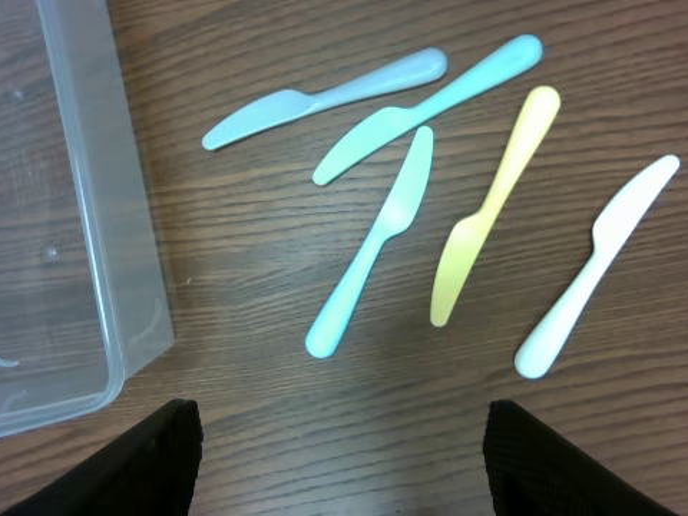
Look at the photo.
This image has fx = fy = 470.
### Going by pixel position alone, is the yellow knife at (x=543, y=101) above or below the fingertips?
above

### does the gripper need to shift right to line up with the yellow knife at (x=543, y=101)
yes

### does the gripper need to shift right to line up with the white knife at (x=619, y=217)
yes

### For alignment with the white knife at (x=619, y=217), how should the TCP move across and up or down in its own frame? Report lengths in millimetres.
186 millimetres to the right, 32 millimetres down

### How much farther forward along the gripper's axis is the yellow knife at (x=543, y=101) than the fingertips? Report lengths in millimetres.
roughly 249 millimetres

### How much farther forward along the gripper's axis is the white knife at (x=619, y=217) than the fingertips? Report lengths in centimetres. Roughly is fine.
roughly 22 centimetres

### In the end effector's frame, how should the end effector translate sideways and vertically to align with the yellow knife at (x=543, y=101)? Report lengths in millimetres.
136 millimetres to the right, 38 millimetres up

